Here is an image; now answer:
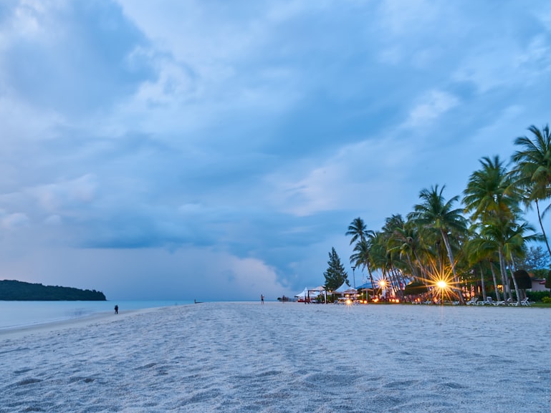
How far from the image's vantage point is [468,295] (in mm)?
51996

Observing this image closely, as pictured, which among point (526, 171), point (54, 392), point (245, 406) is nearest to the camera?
point (245, 406)

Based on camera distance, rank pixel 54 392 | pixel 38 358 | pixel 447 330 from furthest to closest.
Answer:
1. pixel 447 330
2. pixel 38 358
3. pixel 54 392

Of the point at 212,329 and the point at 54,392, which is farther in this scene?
the point at 212,329

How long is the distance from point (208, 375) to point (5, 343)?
9551mm

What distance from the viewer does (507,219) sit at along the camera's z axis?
33073 mm

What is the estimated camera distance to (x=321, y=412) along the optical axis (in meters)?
3.45

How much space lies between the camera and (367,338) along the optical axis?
8.60 metres

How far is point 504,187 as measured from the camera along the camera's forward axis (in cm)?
3184

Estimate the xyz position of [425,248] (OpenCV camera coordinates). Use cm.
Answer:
(1660, 471, 4714)

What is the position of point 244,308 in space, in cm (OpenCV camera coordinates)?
(-270, 869, 3406)

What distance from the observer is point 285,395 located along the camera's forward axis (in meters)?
3.98

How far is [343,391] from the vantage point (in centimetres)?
415

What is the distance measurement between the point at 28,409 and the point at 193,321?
12627mm

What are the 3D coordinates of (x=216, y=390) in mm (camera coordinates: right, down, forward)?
(-636, 1966, 4258)

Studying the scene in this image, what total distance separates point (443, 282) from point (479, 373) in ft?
133

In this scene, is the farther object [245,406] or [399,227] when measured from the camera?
[399,227]

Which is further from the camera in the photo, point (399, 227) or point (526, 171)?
point (399, 227)

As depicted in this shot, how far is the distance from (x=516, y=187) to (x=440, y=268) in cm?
1703

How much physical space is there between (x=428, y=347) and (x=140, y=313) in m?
29.2

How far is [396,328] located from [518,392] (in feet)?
25.0

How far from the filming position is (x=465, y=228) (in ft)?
125

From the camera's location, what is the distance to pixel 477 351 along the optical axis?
6.61 m
